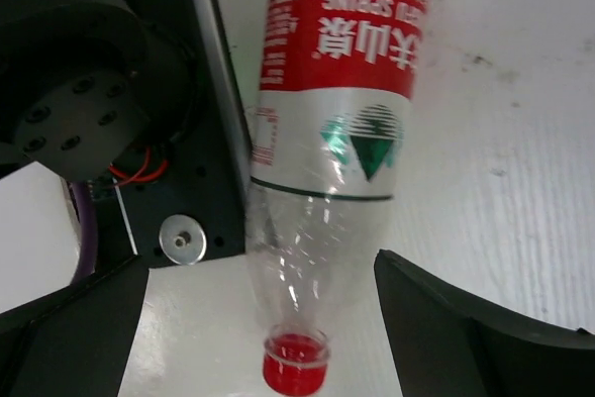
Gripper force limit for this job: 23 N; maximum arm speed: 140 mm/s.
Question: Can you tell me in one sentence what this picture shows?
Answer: A clear plastic bottle with a red and white label lies on a pale surface between two dark gripper fingers, beside some black equipment.

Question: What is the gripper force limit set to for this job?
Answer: 23 N

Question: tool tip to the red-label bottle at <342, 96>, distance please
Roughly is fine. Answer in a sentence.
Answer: I'd put it at 7 centimetres.

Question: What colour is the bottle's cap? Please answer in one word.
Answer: Red

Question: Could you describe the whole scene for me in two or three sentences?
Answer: A clear plastic bottle with a red cap and a red and white label lies on a whitish, slightly marked surface. Black equipment with bolts, red wires and a round silver piece sits at the upper left. Two dark gripper fingers reach in from the bottom corners of the view.

